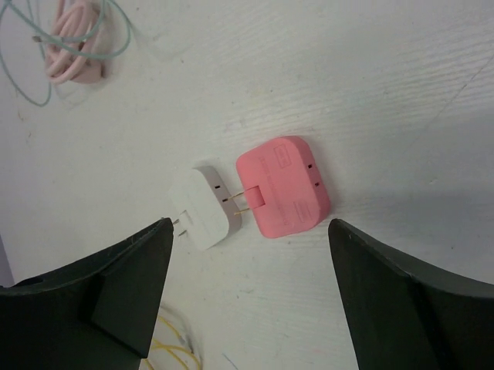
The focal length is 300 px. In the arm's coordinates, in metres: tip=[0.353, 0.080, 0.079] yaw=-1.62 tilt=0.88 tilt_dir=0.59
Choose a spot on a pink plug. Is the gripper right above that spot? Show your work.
Pink plug: pixel (285, 193)
Going straight down, the gripper lands at: (304, 202)
Gap right in the image ≈ -0.013 m
Gap up in the image ≈ 0.004 m
Image right, in the arm's axes = (cos(yaw), sin(yaw)) = (cos(-1.62), sin(-1.62)) = (-0.049, -0.999)
Image up, in the arm's axes = (-sin(yaw), cos(yaw)) = (0.999, -0.049)
Move = gap right × image right + gap up × image up = -0.013 × (-0.049, -0.999) + 0.004 × (0.999, -0.049) = (0.005, 0.013) m
New position = tip + move = (0.353, 0.080) + (0.005, 0.013) = (0.358, 0.093) m
Length of the move = √(0.005² + 0.013²) = 0.014 m
Lined up (within 0.02 m)? 0.014 < 0.02, so yes
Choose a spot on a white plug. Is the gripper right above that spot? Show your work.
White plug: pixel (210, 217)
Going straight down, the gripper lands at: (304, 202)
Gap right in the image ≈ -0.084 m
Gap up in the image ≈ -0.025 m
Image right, in the arm's axes = (cos(yaw), sin(yaw)) = (cos(-1.62), sin(-1.62)) = (-0.049, -0.999)
Image up, in the arm's axes = (-sin(yaw), cos(yaw)) = (0.999, -0.049)
Move = gap right × image right + gap up × image up = -0.084 × (-0.049, -0.999) + (-0.025) × (0.999, -0.049) = (-0.021, 0.085) m
New position = tip + move = (0.353, 0.080) + (-0.021, 0.085) = (0.332, 0.165) m
Length of the move = √((-0.021)² + 0.085²) = 0.088 m
Lined up (within 0.02 m)? 0.088 ≥ 0.02, so no
